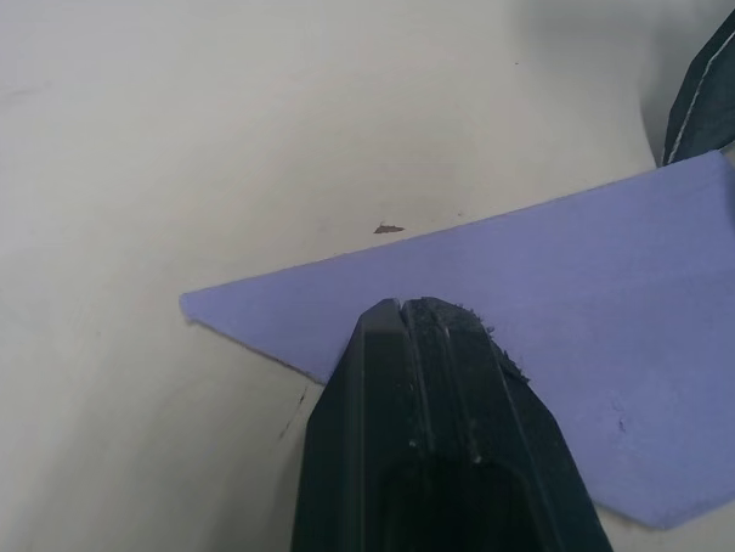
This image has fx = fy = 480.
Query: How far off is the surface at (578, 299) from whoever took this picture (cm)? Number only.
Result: 10.0
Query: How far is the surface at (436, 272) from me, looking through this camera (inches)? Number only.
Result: 4.2
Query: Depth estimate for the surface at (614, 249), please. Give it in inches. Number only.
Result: 4.2
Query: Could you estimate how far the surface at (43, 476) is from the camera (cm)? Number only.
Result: 8.4
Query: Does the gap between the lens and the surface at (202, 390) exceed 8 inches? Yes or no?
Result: no
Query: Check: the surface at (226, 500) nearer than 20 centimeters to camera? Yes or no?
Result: yes
